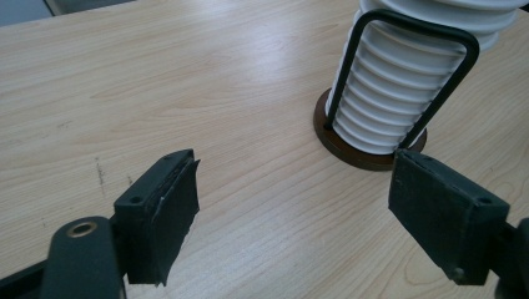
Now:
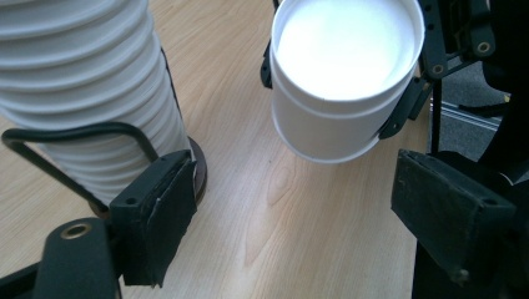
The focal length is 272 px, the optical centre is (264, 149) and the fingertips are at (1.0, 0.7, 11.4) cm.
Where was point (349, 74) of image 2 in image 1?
out of view
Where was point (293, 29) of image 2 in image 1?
out of view
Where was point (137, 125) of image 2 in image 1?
[481, 49]
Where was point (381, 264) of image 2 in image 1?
out of view
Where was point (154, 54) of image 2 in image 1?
out of view
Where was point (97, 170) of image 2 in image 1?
[393, 79]
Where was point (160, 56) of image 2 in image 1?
out of view
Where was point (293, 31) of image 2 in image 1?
out of view
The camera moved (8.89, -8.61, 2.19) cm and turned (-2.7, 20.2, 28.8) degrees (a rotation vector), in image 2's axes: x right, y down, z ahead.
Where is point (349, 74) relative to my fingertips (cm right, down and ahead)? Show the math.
In image 1: out of view, so can't triangulate
Depth ≈ 11.9 cm
Right of the camera = (x - centre x) * depth / focal length = (349 - 264) * 11.9 / 272 = 3.7 cm
Down from the camera = (y - centre y) * depth / focal length = (74 - 149) * 11.9 / 272 = -3.3 cm
Offset = (right, down, depth) - fingertips = (3.7, -3.3, 11.9) - (1.0, 0.7, 11.4) = (2.7, -4.0, 0.5) cm
Between the fingers? no
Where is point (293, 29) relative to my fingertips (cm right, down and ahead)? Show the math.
In image 1: out of view, so can't triangulate
Depth ≈ 12.7 cm
Right of the camera = (x - centre x) * depth / focal length = (293 - 264) * 12.7 / 272 = 1.4 cm
Down from the camera = (y - centre y) * depth / focal length = (29 - 149) * 12.7 / 272 = -5.6 cm
Offset = (right, down, depth) - fingertips = (1.4, -5.6, 12.7) - (1.0, 0.7, 11.4) = (0.4, -6.3, 1.3) cm
Between the fingers? no
